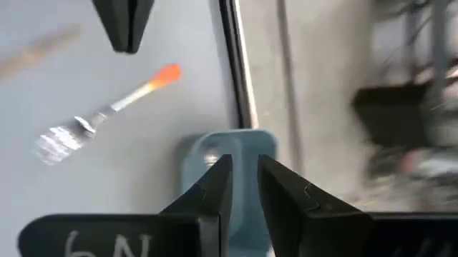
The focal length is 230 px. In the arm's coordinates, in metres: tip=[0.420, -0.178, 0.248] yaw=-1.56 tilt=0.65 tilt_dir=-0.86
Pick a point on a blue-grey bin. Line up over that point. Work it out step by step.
Blue-grey bin: at (232, 145)
Where the gripper would land: (144, 145)
Error right in the picture ≈ 0.150 m
Error up in the picture ≈ -0.004 m
Picture right, in the arm's axes = (cos(yaw), sin(yaw)) = (cos(-1.56), sin(-1.56)) = (0.011, -1.000)
Picture up, in the arm's axes = (-sin(yaw), cos(yaw)) = (1.000, 0.011)
Move = error right · picture right + error up · picture up = 0.150 · (0.011, -1.000) + (-0.004) · (1.000, 0.011) = (-0.002, -0.150) m
New position = tip + move = (0.420, -0.178) + (-0.002, -0.150) = (0.418, -0.328) m
Length of the move = √((-0.002)² + (-0.150)²) = 0.150 m
Lined up before moving (within 0.02 m)? 0.150 ≥ 0.02, so no
